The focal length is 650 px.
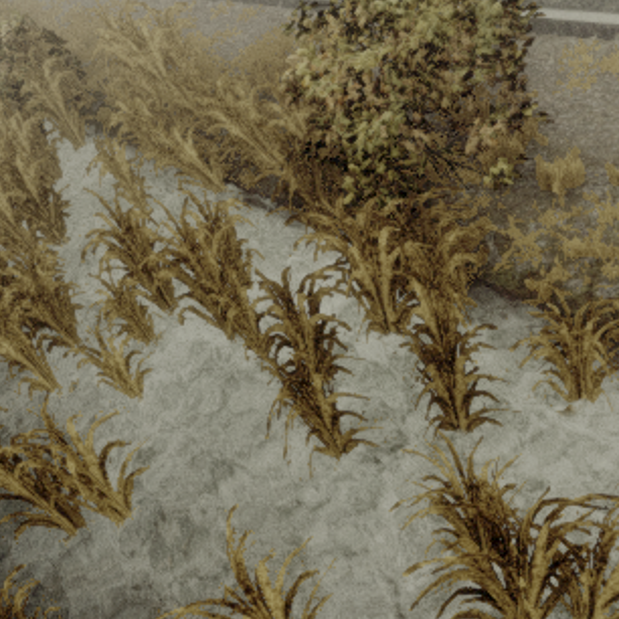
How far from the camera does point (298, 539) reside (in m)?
5.50

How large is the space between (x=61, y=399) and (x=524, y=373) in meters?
4.80

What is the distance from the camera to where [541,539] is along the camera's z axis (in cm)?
371

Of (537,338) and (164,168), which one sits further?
(164,168)

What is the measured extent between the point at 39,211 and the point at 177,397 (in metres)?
3.86

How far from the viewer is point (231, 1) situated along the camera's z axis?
1215 centimetres

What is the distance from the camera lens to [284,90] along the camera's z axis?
20.6ft

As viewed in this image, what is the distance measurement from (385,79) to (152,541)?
464 cm

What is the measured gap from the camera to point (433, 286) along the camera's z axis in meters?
5.26

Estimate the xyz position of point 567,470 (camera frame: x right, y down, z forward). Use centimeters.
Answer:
(189, 119, 539)

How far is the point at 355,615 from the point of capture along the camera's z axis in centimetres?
503

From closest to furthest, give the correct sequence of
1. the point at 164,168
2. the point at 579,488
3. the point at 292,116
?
the point at 579,488, the point at 292,116, the point at 164,168

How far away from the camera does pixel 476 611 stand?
4.17 meters

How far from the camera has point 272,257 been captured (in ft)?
25.4

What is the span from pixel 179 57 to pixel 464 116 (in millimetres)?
4624

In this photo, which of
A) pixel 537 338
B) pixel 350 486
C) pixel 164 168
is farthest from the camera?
pixel 164 168

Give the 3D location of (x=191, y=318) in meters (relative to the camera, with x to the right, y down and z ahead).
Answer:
(-1.41, 0.09, 7.43)

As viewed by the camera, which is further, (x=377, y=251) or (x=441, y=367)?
(x=377, y=251)

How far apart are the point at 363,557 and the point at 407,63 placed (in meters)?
4.40

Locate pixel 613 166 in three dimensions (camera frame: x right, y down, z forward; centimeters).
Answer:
(273, -134, 635)

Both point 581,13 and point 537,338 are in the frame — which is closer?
point 537,338

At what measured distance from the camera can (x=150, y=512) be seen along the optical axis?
19.5ft

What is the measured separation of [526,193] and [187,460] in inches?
167
